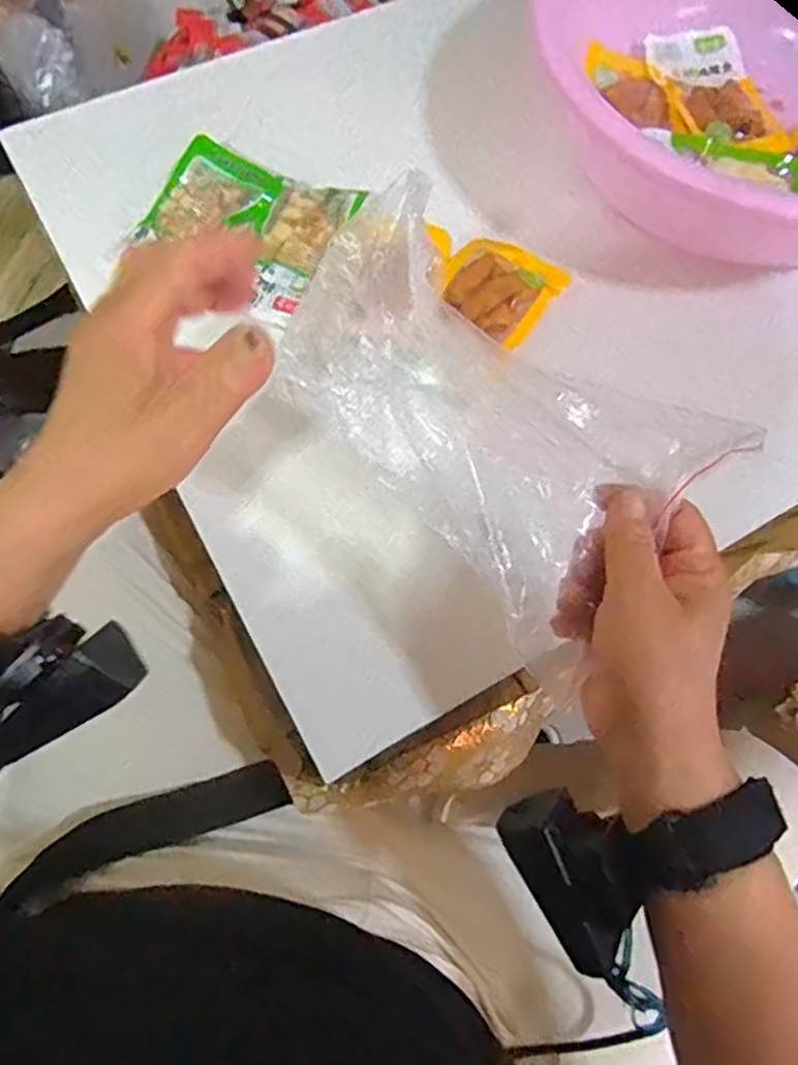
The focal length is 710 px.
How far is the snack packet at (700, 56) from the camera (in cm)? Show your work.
Opposite edges: (646, 65), (741, 54)
Real size ~ 8.0 cm
Size in pixels = sqrt((741 - 646)**2 + (65 - 54)**2) = 96 px
Depth = focal length * real size / size in pixels = 710 * 8.0 / 96 = 59.2 cm
